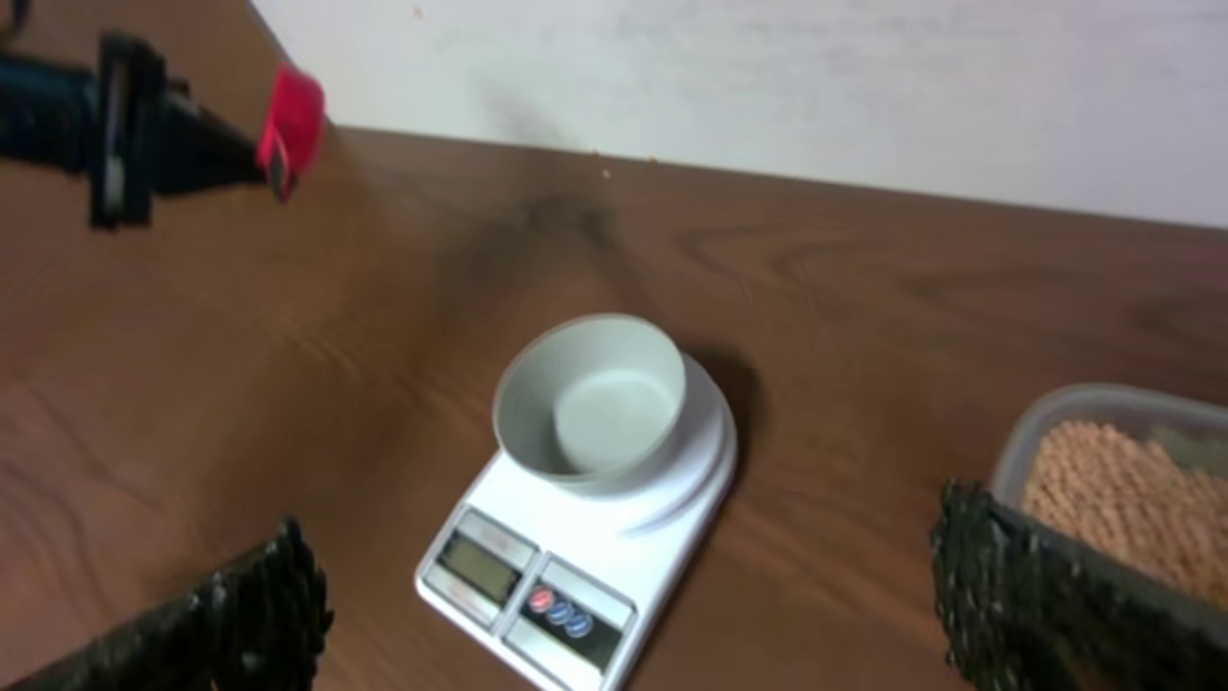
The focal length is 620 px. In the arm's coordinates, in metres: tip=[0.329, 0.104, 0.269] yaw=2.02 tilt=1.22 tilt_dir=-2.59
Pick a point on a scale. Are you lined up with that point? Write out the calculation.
Scale: at (551, 565)
Spot straight below the gripper: below the picture
Offset right in the picture ≈ -0.104 m
Offset up in the picture ≈ 0.123 m
Picture right, in the arm's axes = (cos(yaw), sin(yaw)) = (cos(2.02), sin(2.02)) = (-0.434, 0.901)
Picture up, in the arm's axes = (-sin(yaw), cos(yaw)) = (-0.901, -0.434)
Move = offset right × picture right + offset up × picture up = -0.104 × (-0.434, 0.901) + 0.123 × (-0.901, -0.434) = (-0.066, -0.147) m
New position = tip + move = (0.329, 0.104) + (-0.066, -0.147) = (0.263, -0.043) m
Distance to move = √((-0.066)² + (-0.147)²) = 0.161 m
Lined up (within 0.02 m)? 0.161 ≥ 0.02, so no
